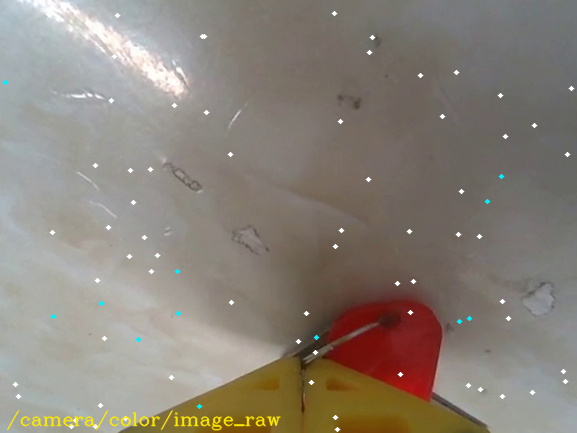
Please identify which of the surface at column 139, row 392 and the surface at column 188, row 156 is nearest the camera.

surface at column 188, row 156

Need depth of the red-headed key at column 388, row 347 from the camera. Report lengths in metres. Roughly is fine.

0.09

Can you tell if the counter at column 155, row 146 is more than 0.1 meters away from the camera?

Nope

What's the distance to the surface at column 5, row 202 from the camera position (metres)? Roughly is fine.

0.09

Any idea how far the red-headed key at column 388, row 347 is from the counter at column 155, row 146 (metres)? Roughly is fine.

0.05

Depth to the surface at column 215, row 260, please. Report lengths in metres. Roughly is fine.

0.09

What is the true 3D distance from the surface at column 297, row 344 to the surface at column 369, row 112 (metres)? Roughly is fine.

0.05

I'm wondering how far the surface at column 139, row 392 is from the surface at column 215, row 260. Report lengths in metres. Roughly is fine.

0.05

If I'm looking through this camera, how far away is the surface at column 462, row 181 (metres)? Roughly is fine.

0.08

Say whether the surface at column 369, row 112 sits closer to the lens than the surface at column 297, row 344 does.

Yep

